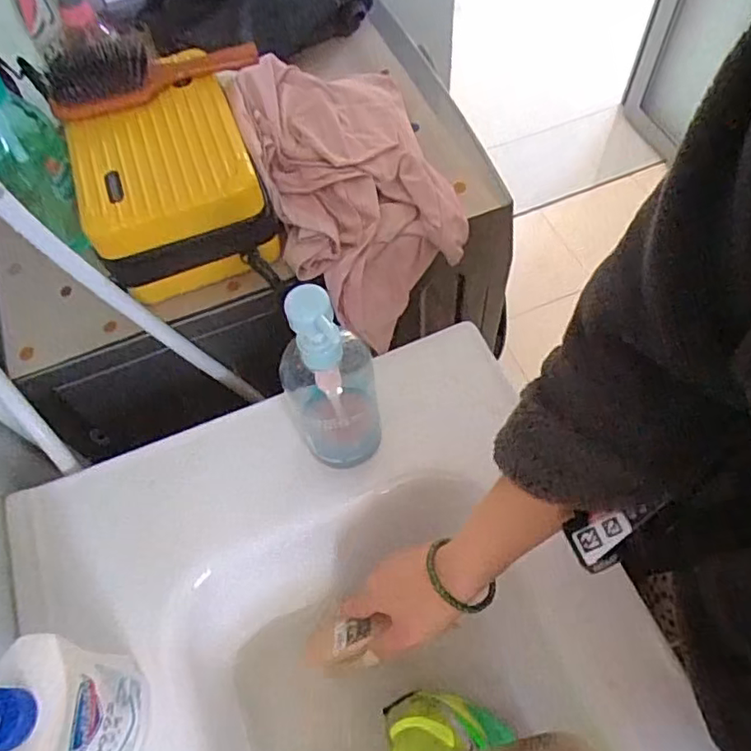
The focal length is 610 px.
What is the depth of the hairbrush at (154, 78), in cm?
57.1
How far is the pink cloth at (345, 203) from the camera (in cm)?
61.7
